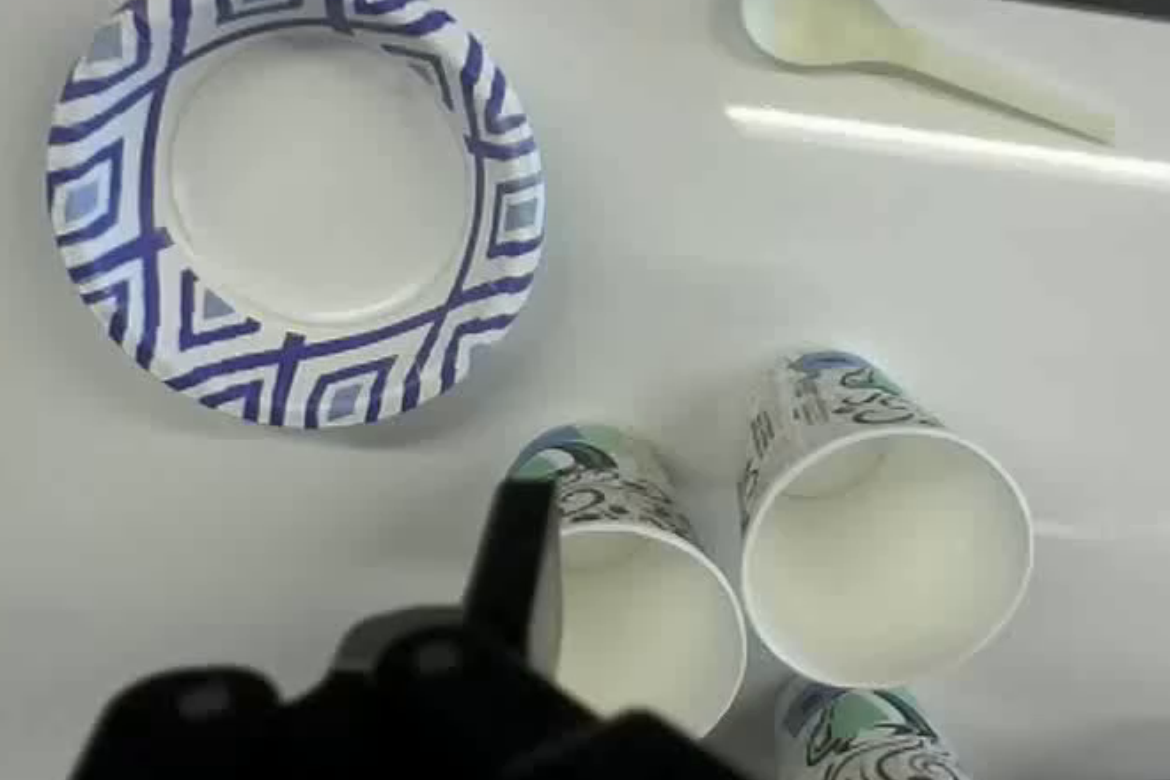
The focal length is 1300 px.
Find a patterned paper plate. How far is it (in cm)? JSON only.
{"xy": [298, 185], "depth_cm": 43.7}
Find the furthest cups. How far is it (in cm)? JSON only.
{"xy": [874, 768], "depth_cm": 44.9}
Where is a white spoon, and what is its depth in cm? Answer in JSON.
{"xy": [892, 36], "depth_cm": 43.8}
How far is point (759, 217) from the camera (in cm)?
46.0
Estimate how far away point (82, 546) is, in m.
0.47
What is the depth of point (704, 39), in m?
0.44
